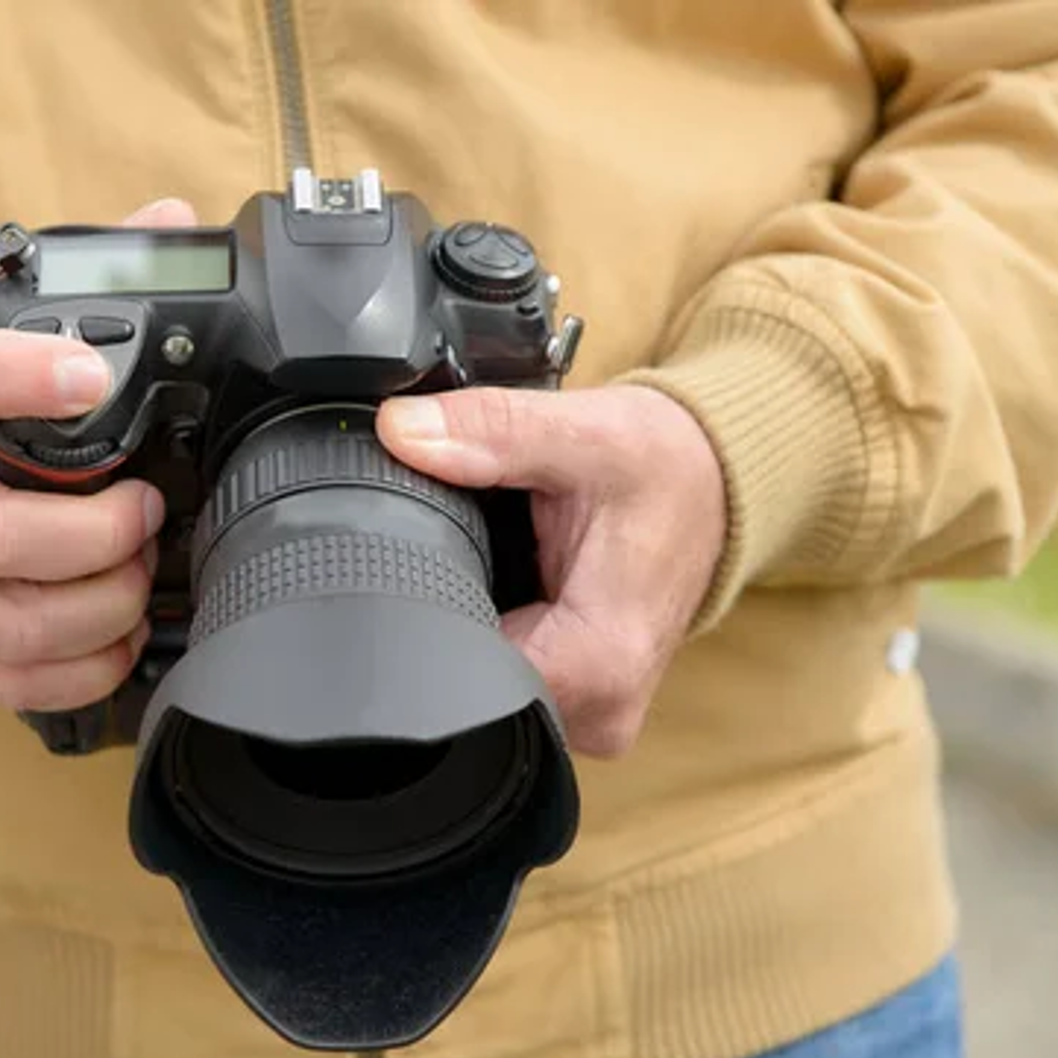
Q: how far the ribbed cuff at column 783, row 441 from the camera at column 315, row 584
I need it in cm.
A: Somewhere around 17 cm.
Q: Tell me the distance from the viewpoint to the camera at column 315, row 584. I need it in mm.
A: 814 mm from the camera.
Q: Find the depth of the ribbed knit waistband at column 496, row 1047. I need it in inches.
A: I'd estimate 39 in.
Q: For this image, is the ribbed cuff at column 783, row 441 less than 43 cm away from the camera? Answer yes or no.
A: No.
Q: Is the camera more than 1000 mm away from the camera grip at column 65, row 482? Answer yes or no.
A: No.
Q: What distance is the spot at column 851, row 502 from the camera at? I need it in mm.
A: The camera is 958 mm from the spot at column 851, row 502.
